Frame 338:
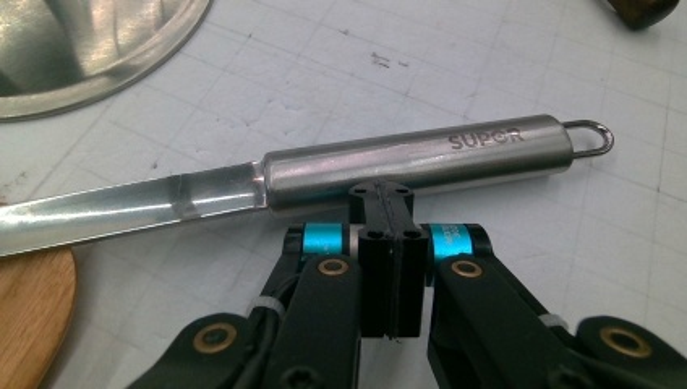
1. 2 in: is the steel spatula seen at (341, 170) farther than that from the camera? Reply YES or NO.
YES
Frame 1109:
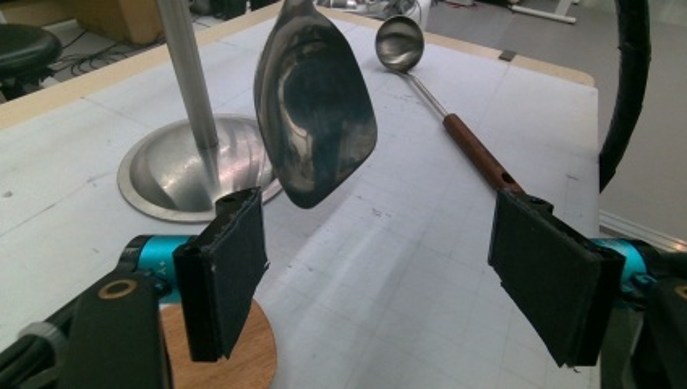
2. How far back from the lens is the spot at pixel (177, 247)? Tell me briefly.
About 2.9 in from the camera.
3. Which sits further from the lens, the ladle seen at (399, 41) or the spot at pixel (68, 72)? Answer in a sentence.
I think the spot at pixel (68, 72).
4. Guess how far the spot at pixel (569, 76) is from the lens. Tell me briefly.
20.7 in.
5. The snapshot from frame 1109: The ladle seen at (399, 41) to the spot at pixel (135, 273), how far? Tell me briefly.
Roughly 17.9 in.
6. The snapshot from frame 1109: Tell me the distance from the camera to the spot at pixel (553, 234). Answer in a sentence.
I'd estimate 3.0 in.
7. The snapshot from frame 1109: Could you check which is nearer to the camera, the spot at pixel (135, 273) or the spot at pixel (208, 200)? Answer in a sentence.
The spot at pixel (135, 273) sits closer.
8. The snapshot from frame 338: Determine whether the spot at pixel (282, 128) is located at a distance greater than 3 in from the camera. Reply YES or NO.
YES
